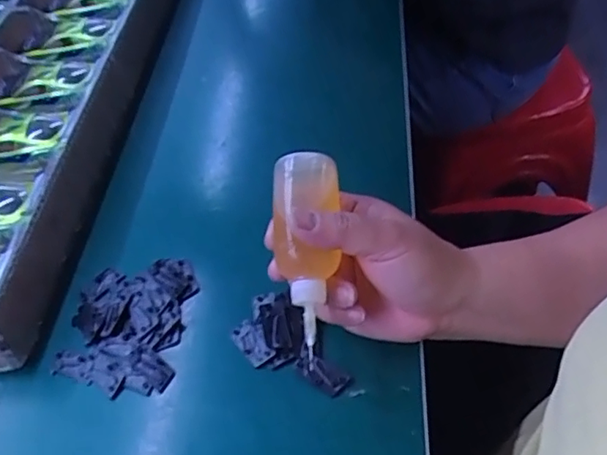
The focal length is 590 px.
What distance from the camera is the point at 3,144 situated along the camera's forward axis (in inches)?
20.20

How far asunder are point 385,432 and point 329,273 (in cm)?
10.2

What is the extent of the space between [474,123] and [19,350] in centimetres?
67.5

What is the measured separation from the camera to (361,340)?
376mm

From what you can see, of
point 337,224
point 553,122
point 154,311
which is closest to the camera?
point 337,224

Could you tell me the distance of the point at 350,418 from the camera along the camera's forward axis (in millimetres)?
359

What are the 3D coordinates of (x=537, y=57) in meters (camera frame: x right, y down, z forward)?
(0.315, -0.229, 0.794)

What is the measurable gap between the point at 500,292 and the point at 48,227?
32.4cm

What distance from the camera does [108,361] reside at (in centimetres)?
39.4

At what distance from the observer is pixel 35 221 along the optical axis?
42.5 centimetres

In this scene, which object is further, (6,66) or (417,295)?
(6,66)

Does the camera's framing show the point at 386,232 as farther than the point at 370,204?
No

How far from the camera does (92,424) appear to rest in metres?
0.37

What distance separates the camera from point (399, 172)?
142.7 centimetres

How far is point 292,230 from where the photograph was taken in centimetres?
32.4

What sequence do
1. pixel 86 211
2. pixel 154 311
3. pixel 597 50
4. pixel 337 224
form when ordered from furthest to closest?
pixel 597 50, pixel 86 211, pixel 154 311, pixel 337 224

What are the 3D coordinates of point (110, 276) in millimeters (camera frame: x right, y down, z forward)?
(-145, 36, 442)

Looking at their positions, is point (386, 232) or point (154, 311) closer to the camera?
point (386, 232)

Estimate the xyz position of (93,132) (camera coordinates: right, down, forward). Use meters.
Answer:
(-0.181, -0.082, 0.507)

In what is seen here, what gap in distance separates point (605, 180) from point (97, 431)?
156.2 centimetres

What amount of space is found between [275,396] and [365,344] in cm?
6.5

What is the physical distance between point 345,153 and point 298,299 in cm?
92.4

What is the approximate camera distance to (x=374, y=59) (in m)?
1.09
